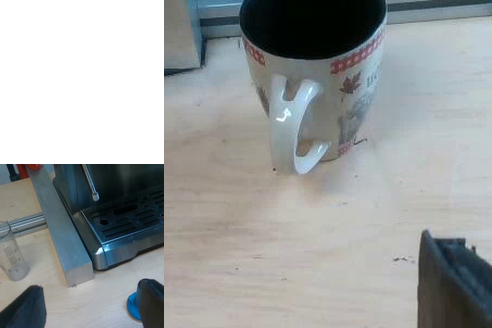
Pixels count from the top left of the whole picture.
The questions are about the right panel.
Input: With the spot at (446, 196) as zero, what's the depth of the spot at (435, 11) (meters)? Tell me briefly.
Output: Around 0.103 m, I think.
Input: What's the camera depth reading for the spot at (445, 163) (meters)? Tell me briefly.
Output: Estimated at 0.431 m.
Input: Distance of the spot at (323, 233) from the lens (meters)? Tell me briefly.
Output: It's about 0.398 m away.
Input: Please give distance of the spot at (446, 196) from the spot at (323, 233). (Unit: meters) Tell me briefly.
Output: I get 0.080 m.
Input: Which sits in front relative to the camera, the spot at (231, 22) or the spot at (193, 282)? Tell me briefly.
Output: The spot at (193, 282) is nearer.
